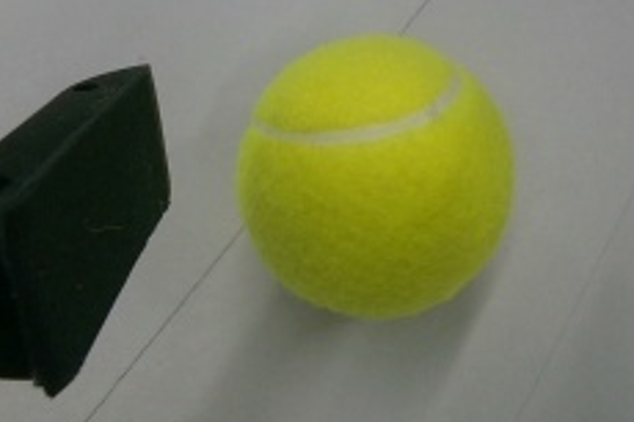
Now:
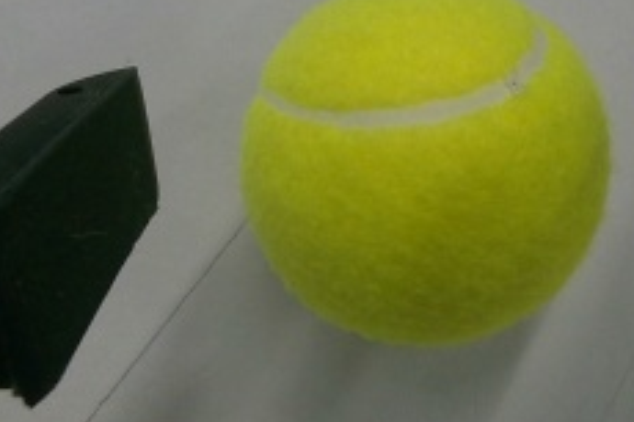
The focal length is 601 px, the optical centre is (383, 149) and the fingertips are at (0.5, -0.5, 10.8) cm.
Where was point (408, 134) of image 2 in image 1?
[357, 147]
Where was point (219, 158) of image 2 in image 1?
[217, 182]
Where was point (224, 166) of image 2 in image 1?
[222, 189]
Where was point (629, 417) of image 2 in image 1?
[555, 389]
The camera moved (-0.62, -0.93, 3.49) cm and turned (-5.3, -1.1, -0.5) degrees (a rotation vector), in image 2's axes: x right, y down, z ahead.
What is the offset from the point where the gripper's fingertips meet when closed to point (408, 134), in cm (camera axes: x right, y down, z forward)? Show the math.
Same point in image 1: (357, 147)
Lens distortion: small
Corrected for the turn = (357, 147) rotated by (5.3, 1.1, 0.5) degrees = (369, 91)
Disparity in y = 91 − 134 = -43 px
Pixels from centre = 91 − 149 = -58 px
Depth = (focal length × move down − pixels from centre × move ahead) ÷ disparity = (601 × (-0.93) − (-58) × 3.49) ÷ (-43) = (-558.93 − (-202.42)) ÷ (-43) = -356.51 ÷ (-43) = 8.3 cm
Right of the camera = (x − centre x) × depth ÷ focal length = (408 − 383) × 8.3 ÷ 601 = 0.3 cm
Down from the camera = (y − centre y) × depth ÷ focal length = (134 − 149) × 8.3 ÷ 601 = -0.2 cm
Offset = (right, down, depth) − fingertips = (0.3, -0.2, 8.3) − (0.5, -0.5, 10.8) = (-0.2, 0.3, -2.5) cm
Is that point where the fingertips would close? yes
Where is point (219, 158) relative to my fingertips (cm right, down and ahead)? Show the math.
Same point in image 1: (217, 182)
Lens distortion: small
Corrected for the turn = (217, 182) rotated by (5.3, 1.1, 0.5) degrees = (229, 125)
Disparity in y = 125 − 158 = -33 px
Pixels from centre = 125 − 149 = -24 px
Depth = (focal length × move down − pixels from centre × move ahead) ÷ disparity = (601 × (-0.93) − (-24) × 3.49) ÷ (-33) = (-558.93 − (-83.76)) ÷ (-33) = -475.17 ÷ (-33) = 14.4 cm
Right of the camera = (x − centre x) × depth ÷ focal length = (219 − 383) × 14.4 ÷ 601 = -3.9 cm
Down from the camera = (y − centre y) × depth ÷ focal length = (158 − 149) × 14.4 ÷ 601 = 0.2 cm
Offset = (right, down, depth) − fingertips = (-3.9, 0.2, 14.4) − (0.5, -0.5, 10.8) = (-4.4, 0.7, 3.6) cm
Is that point where the fingertips would close? no
